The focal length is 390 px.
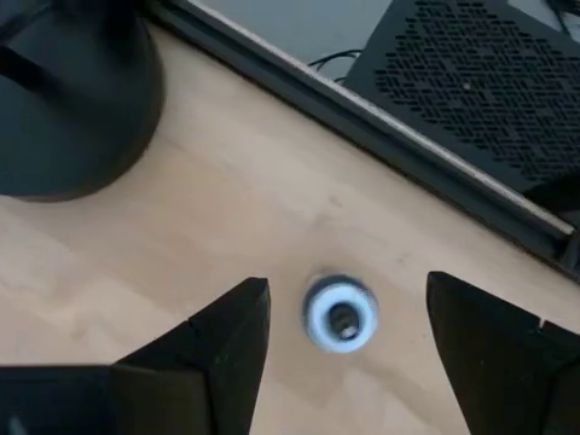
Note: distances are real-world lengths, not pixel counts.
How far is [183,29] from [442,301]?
24.3 centimetres

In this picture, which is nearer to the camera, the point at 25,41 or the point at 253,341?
the point at 253,341

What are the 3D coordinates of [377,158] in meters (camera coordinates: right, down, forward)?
(0.058, -0.039, 0.258)

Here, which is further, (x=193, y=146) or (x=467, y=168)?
(x=193, y=146)

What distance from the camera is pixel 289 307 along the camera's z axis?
252 mm

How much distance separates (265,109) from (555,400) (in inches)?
9.40

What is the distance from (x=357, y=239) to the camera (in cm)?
25.4

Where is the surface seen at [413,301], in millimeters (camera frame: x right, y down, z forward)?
(80, 54, 248)

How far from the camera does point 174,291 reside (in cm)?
25.7

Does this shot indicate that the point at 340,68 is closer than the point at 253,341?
No

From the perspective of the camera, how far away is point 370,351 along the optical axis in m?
0.247

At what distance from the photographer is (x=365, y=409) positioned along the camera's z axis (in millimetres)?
243

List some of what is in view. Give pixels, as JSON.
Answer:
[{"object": "dark bottle", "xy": [340, 311]}]

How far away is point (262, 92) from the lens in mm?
266

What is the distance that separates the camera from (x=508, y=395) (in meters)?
0.068

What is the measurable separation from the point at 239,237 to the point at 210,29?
137 millimetres

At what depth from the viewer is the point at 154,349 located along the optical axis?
63mm

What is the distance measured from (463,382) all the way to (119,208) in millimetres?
239
